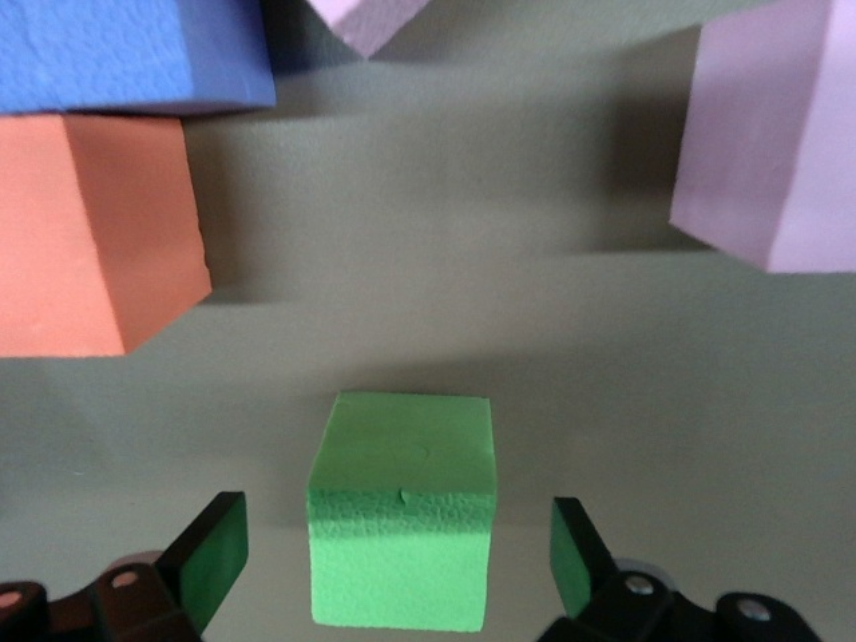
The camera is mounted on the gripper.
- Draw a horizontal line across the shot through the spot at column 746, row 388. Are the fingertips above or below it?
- Below
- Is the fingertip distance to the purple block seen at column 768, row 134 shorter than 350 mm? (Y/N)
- Y
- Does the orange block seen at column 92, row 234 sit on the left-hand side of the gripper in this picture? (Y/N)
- Y
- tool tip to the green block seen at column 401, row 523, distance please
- Roughly 4 mm
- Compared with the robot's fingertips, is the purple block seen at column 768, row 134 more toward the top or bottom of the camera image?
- Top
